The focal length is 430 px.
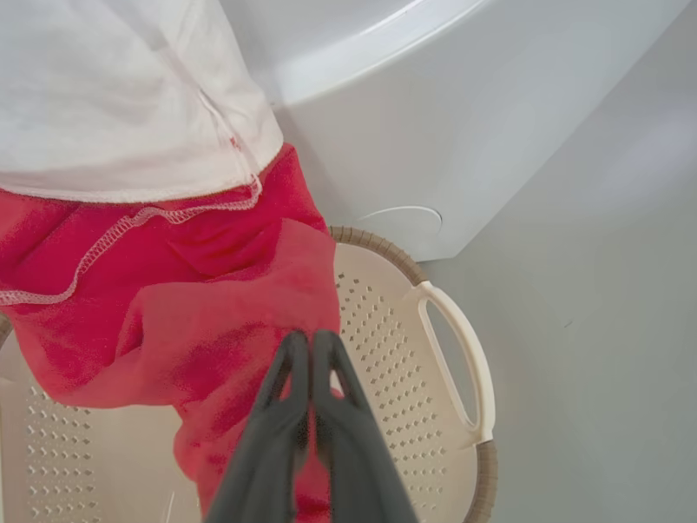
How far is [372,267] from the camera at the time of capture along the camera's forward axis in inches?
11.62

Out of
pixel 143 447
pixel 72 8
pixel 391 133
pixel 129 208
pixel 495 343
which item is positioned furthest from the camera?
pixel 495 343

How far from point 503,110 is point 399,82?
0.085 metres

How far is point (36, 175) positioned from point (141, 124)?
0.048 m

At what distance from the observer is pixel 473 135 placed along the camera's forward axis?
0.298 meters

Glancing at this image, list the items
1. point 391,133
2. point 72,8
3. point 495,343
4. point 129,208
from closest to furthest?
point 72,8, point 129,208, point 391,133, point 495,343

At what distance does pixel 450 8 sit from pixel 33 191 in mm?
203

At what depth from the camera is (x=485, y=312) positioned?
47.8 centimetres

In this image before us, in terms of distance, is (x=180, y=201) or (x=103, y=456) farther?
(x=103, y=456)

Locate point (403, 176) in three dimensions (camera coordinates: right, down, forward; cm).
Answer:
(4.0, -6.1, 32.1)

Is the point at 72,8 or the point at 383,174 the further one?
the point at 383,174

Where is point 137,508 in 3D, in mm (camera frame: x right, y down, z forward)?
(-169, 198, 310)

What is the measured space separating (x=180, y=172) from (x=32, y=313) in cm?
8.3

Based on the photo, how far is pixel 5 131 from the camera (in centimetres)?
15.3

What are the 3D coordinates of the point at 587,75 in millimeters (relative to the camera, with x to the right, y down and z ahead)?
(147, -114, 274)

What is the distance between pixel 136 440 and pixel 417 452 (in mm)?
235

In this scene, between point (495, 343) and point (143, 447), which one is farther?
point (495, 343)

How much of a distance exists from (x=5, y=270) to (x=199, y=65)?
11.3 cm

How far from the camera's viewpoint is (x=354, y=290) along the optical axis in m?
0.322

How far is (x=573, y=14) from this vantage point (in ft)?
0.749

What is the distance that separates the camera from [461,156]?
31.7 cm

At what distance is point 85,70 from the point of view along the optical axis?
0.148m

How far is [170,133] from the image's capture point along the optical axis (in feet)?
0.533
